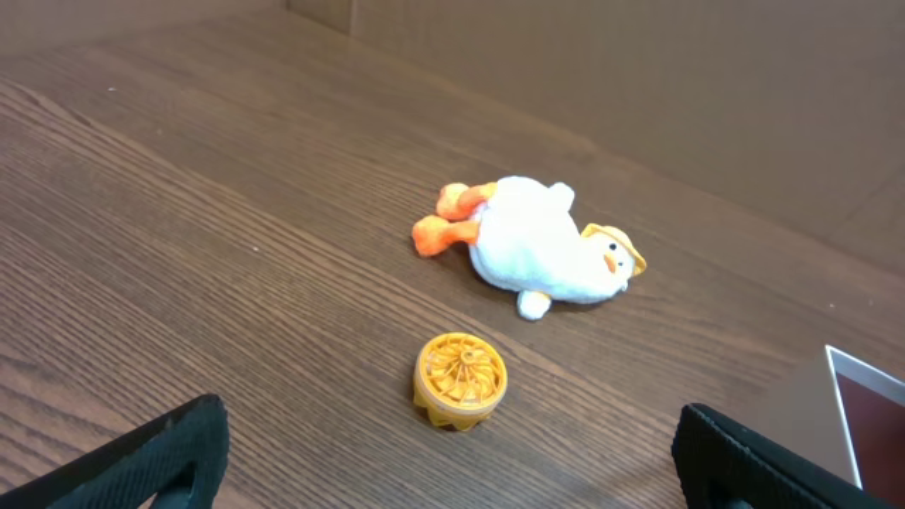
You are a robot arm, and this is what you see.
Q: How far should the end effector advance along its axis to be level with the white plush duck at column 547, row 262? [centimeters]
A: 20.6
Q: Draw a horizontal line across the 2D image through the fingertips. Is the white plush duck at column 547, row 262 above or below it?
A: above
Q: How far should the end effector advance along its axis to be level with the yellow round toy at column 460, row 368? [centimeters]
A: 12.8
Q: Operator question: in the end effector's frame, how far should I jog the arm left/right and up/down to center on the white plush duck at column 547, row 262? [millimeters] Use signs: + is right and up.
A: [+63, -68]
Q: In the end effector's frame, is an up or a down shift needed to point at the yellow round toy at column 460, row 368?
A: down
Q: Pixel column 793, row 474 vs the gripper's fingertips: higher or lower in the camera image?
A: lower
